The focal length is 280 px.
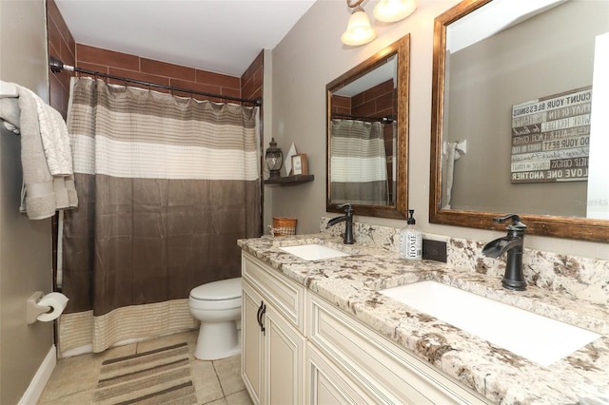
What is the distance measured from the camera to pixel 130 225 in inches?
80.0

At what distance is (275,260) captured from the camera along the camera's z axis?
41.7 inches

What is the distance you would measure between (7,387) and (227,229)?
1.44 metres

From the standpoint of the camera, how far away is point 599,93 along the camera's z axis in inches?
26.9

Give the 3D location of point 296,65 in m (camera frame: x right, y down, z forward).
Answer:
(-0.06, -1.00, 2.03)

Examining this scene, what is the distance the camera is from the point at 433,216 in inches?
41.9

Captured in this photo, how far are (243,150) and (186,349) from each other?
160cm

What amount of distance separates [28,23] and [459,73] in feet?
6.90

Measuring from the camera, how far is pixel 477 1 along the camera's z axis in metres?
0.91

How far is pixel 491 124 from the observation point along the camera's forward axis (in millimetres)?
911

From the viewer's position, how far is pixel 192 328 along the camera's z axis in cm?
229

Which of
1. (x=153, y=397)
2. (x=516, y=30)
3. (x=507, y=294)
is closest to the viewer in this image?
(x=507, y=294)

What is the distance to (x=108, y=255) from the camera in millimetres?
1956

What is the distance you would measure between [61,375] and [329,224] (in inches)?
75.4

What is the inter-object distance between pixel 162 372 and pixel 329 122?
187 cm

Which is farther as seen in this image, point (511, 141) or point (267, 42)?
point (267, 42)

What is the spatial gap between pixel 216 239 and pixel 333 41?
1703 millimetres

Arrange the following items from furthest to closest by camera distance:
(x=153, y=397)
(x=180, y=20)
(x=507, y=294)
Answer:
(x=180, y=20) → (x=153, y=397) → (x=507, y=294)

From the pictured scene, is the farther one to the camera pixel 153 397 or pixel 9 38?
pixel 153 397

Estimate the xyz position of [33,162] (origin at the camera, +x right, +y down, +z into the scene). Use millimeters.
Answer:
(-1165, -174, 1197)

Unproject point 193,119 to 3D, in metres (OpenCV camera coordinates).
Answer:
(-0.89, -0.67, 2.24)

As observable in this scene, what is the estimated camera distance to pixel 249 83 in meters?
2.69
